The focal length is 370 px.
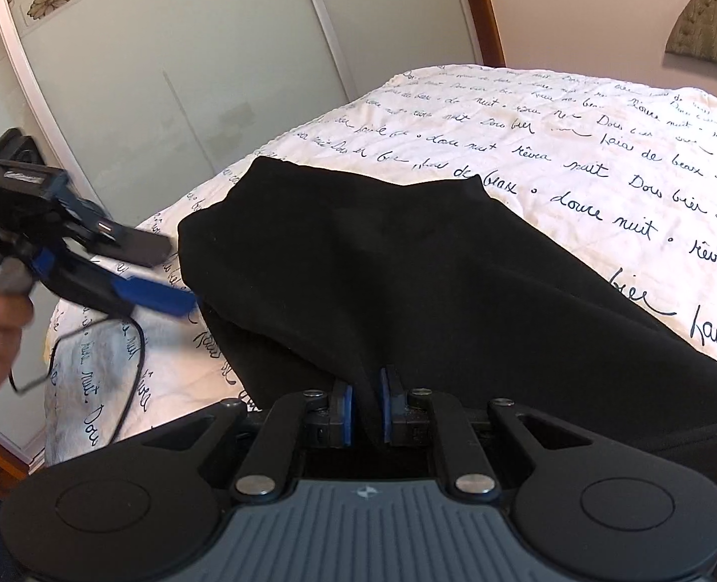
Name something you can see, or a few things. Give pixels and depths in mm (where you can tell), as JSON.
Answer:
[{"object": "white bedspread", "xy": [596, 153], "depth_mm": 298}, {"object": "thin black cable", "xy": [142, 352]}, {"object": "black pants", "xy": [421, 273], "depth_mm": 214}]

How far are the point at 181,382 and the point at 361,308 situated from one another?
0.505ft

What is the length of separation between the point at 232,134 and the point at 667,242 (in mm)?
934

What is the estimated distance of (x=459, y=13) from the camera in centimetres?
117.7

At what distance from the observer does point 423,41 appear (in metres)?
1.128

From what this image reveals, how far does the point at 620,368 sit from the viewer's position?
0.437ft

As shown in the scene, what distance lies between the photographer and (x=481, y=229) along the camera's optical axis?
246mm

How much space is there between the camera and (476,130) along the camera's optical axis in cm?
40.9

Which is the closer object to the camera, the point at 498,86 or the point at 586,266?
the point at 586,266

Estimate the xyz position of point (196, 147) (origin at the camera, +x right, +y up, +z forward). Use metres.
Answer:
(-0.404, 0.355, 0.818)

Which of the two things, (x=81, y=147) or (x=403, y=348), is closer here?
(x=403, y=348)

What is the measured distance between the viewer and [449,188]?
0.290 m

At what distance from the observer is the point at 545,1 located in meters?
0.980

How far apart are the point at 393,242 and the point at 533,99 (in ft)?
1.240

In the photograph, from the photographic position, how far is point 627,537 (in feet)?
0.116

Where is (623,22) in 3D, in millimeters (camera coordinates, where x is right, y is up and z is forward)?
(914, 942, 794)

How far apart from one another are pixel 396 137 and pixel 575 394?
400 millimetres

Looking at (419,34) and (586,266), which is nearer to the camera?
(586,266)
